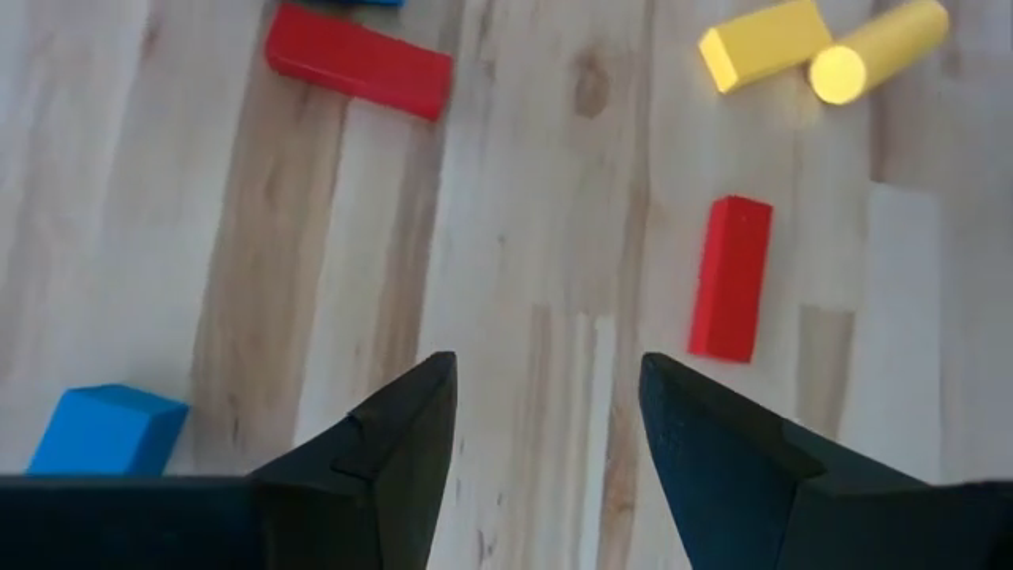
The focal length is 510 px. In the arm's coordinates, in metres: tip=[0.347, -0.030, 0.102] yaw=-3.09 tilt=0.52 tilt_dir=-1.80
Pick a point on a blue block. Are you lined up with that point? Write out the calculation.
Blue block: pixel (114, 428)
Spot straight below the gripper: (491, 374)
Gap right in the image ≈ -0.132 m
Gap up in the image ≈ -0.018 m
Image right, in the arm's axes = (cos(yaw), sin(yaw)) = (cos(-3.09), sin(-3.09)) = (-0.999, -0.052)
Image up, in the arm's axes = (-sin(yaw), cos(yaw)) = (0.052, -0.999)
Move = gap right × image right + gap up × image up = -0.132 × (-0.999, -0.052) + (-0.018) × (0.052, -0.999) = (0.131, 0.025) m
New position = tip + move = (0.347, -0.030) + (0.131, 0.025) = (0.478, -0.005) m
Length of the move = √(0.131² + 0.025²) = 0.133 m
Lined up (within 0.02 m)? 0.133 ≥ 0.02, so no
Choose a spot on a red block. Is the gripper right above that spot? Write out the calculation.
Red block: pixel (725, 314)
Spot straight below the gripper: (491, 374)
Gap right in the image ≈ 0.106 m
Gap up in the image ≈ 0.027 m
Image right, in the arm's axes = (cos(yaw), sin(yaw)) = (cos(-3.09), sin(-3.09)) = (-0.999, -0.052)
Image up, in the arm's axes = (-sin(yaw), cos(yaw)) = (0.052, -0.999)
Move = gap right × image right + gap up × image up = 0.106 × (-0.999, -0.052) + 0.027 × (0.052, -0.999) = (-0.104, -0.032) m
New position = tip + move = (0.347, -0.030) + (-0.104, -0.032) = (0.243, -0.062) m
Length of the move = √((-0.104)² + (-0.032)²) = 0.109 m
Lined up (within 0.02 m)? 0.109 ≥ 0.02, so no
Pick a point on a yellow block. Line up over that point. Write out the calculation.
Yellow block: pixel (771, 38)
Spot straight below the gripper: (491, 374)
Gap right in the image ≈ 0.138 m
Gap up in the image ≈ 0.165 m
Image right, in the arm's axes = (cos(yaw), sin(yaw)) = (cos(-3.09), sin(-3.09)) = (-0.999, -0.052)
Image up, in the arm's axes = (-sin(yaw), cos(yaw)) = (0.052, -0.999)
Move = gap right × image right + gap up × image up = 0.138 × (-0.999, -0.052) + 0.165 × (0.052, -0.999) = (-0.129, -0.172) m
New position = tip + move = (0.347, -0.030) + (-0.129, -0.172) = (0.218, -0.202) m
Length of the move = √((-0.129)² + (-0.172)²) = 0.215 m
Lined up before the move (within 0.02 m)? 0.215 ≥ 0.02, so no
